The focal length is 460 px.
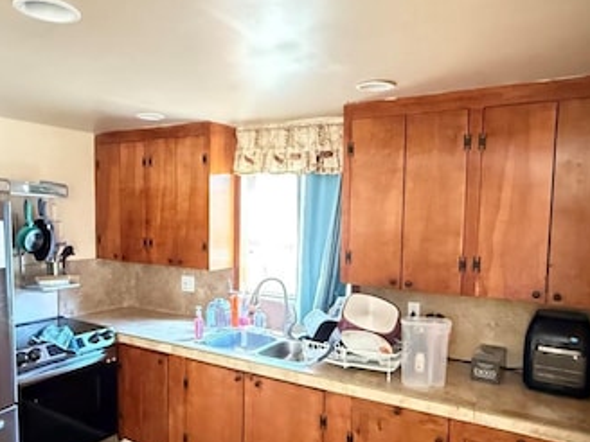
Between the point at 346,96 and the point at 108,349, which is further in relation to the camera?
the point at 108,349

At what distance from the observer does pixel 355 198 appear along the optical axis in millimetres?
2481

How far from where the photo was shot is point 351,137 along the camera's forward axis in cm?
250

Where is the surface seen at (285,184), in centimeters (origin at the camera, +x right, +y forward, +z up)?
(-8, 328, 25)

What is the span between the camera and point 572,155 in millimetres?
2019

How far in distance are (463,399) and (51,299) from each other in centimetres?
276

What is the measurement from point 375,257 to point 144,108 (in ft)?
5.15

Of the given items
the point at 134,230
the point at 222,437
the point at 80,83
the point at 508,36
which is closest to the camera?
the point at 508,36

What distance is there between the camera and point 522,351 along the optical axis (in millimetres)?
2343

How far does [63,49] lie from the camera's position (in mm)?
1706

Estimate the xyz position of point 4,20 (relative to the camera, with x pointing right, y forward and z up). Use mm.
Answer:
(-909, 1449, 618)

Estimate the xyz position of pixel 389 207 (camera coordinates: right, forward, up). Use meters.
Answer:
(0.49, 2.40, 0.06)

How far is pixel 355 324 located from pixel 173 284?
5.54 ft

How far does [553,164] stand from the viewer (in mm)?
2051

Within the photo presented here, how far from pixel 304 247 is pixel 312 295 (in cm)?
35

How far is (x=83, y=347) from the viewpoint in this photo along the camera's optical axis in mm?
2743

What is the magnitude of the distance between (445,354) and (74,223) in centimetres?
277

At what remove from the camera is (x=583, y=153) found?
2.00 m

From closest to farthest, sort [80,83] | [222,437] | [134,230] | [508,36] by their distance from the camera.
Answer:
[508,36], [80,83], [222,437], [134,230]

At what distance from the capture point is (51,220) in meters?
3.10

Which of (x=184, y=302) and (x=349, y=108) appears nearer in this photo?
(x=349, y=108)

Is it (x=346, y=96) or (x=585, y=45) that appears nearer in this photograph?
(x=585, y=45)

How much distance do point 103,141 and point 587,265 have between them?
10.6 ft
